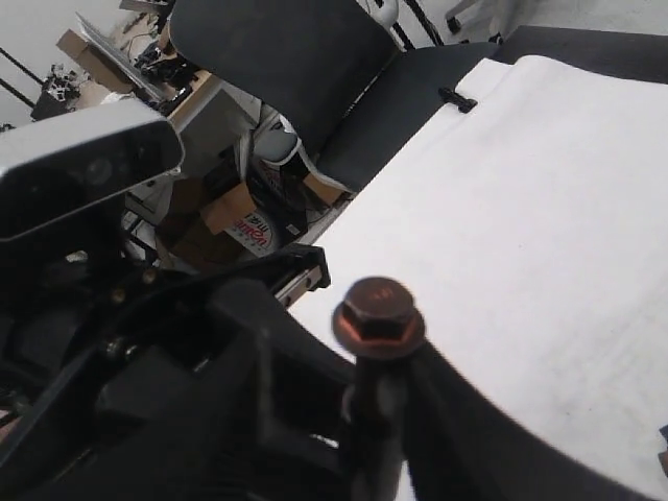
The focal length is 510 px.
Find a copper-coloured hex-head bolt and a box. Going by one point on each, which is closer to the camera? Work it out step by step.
Copper-coloured hex-head bolt: pixel (377, 323), depth ≈ 9.7 cm
Box: pixel (87, 56), depth ≈ 177.6 cm
Depths: 9.7 < 177.6
Answer: copper-coloured hex-head bolt
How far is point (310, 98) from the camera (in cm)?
149.1
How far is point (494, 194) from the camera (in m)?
0.567
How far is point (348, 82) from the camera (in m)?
1.542
